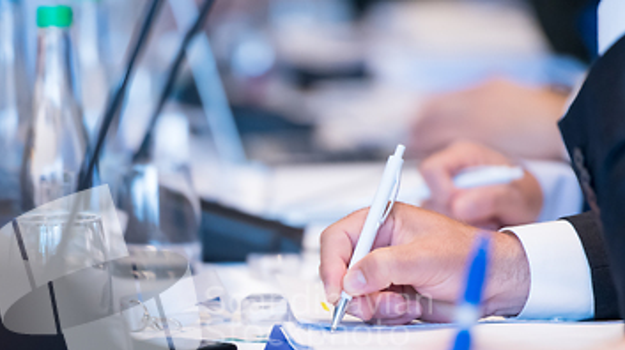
(1) Is pixel (52, 343) farther from the camera than pixel (360, 301), or is it the other way around? Answer in a sentence.
Solution: It's pixel (360, 301).
(2) Depth estimate for the notepad at (415, 336), please. Tell me briefly.
Solution: 83.5 cm from the camera.
(3) What is the distance between the silver pen at (374, 221) and the notepad at (415, 336), measured point to point? Tell me briefly.
Solution: Straight line: 9.3 cm.
(4) Looking at this photo, what's the depth of the silver pen at (374, 221)? Answer in a sentence.
Solution: It's roughly 87.0 cm from the lens.
